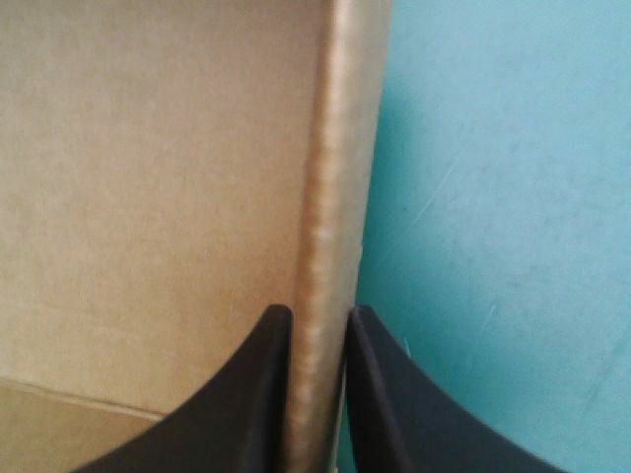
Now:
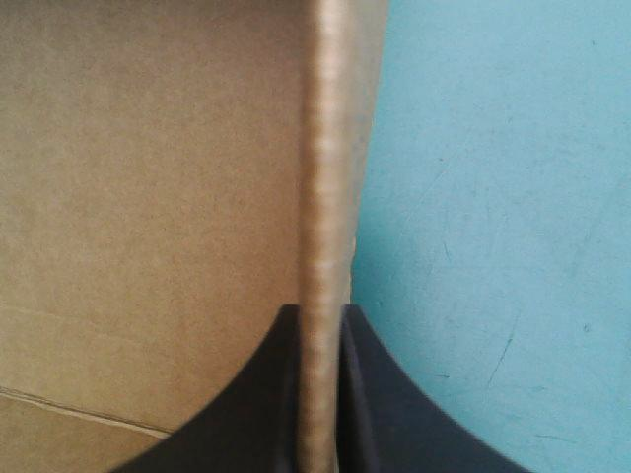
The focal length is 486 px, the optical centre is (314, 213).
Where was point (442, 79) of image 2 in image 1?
[401, 60]
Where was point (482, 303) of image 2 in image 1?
hidden
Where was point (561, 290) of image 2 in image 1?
[555, 412]
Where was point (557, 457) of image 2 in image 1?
out of view
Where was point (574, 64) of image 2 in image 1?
[613, 36]
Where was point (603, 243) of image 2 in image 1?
[627, 345]
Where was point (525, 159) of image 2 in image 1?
[519, 200]
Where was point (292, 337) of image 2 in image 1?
on the gripper
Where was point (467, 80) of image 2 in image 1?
[441, 62]
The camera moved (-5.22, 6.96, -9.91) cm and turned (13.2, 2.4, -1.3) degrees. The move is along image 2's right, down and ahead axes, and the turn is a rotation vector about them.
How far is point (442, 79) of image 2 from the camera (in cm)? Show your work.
In image 1: (401, 60)
Lens distortion: small
Without the rotation = (401, 60) rotated by (-13.2, -2.4, 1.3) degrees = (379, 179)
Parallax in y = 179 - 79 = 100 px
Pixels from centre = 179 - 213 = -34 px
Depth = (focal length × move down - pixels from centre × move ahead) / parallax = (486 × 6.96 - (-34) × (-9.91)) / 100 = (3382.56 - 336.94) / 100 = 3045.62 / 100 = 30.5 cm
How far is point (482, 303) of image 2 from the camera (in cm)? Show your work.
In image 1: hidden, so can't triangulate
Depth by eye ≈ 25.8 cm
